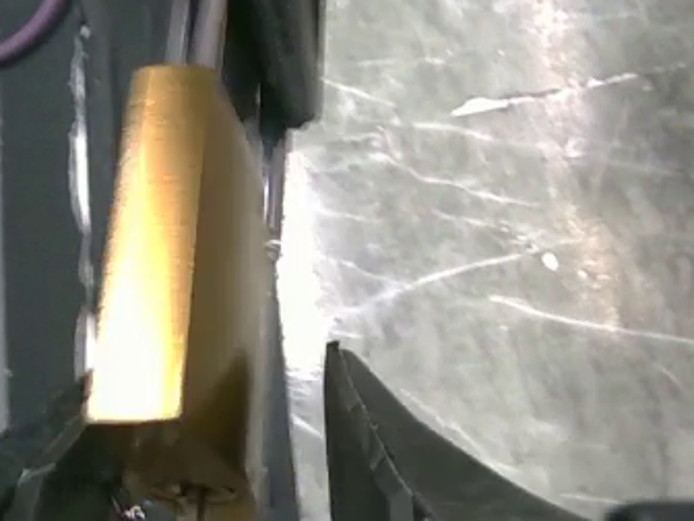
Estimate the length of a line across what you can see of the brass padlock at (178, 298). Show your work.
Actual span ≈ 6.1 cm
Edges: (172, 502), (185, 66)
Span in pixels = √((185 − 172)² + (502 − 66)²) = 436 px
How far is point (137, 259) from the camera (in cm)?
9.7
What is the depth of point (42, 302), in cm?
45.0
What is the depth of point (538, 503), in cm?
7.9
